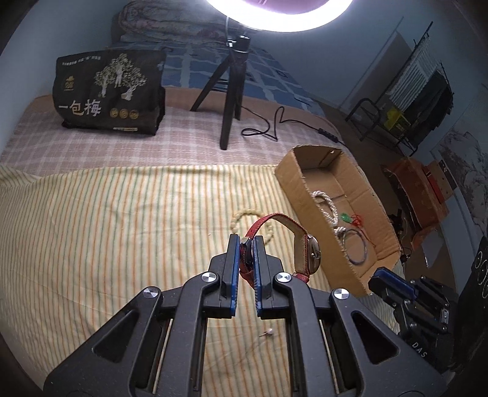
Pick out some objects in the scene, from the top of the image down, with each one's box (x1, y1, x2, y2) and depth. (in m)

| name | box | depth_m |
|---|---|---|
| black tripod | [190, 35, 250, 150] | 0.246 |
| cardboard box | [275, 146, 400, 297] | 0.366 |
| white pearl bracelet | [312, 191, 347, 237] | 0.311 |

